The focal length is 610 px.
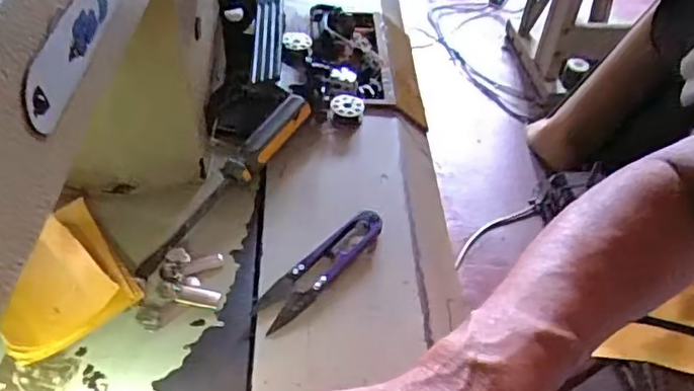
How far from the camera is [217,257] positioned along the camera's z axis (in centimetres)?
35.5

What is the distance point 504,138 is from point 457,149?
0.484 feet

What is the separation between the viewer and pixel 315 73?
19.22 inches

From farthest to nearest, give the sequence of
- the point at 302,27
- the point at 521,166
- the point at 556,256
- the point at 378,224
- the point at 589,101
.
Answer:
1. the point at 521,166
2. the point at 589,101
3. the point at 302,27
4. the point at 378,224
5. the point at 556,256

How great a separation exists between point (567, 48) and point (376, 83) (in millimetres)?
1509

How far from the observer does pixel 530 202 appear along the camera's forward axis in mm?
1568

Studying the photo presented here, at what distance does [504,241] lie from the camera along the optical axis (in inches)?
56.70

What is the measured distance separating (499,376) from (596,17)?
2.109m

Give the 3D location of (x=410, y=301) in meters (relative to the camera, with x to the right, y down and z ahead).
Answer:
(0.036, 0.061, 0.348)

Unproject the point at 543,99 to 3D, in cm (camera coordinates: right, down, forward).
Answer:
(61.2, -29.8, 188.6)

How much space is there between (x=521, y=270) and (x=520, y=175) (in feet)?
4.557

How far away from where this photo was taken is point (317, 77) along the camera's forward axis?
48.4 centimetres

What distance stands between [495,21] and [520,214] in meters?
0.933

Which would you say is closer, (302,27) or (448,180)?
(302,27)

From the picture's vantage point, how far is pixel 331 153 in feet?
1.428

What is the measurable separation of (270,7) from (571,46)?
5.226 ft

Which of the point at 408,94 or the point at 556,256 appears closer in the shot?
the point at 556,256

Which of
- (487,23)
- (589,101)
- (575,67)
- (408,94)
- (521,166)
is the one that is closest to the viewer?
(408,94)

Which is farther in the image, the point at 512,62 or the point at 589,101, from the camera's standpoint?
the point at 512,62

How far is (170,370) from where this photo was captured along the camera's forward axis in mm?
301

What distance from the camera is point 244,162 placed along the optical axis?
15.51 inches

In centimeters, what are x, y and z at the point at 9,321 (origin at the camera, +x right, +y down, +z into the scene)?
(-16.9, 6.3, 30.3)

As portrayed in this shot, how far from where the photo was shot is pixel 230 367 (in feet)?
1.005
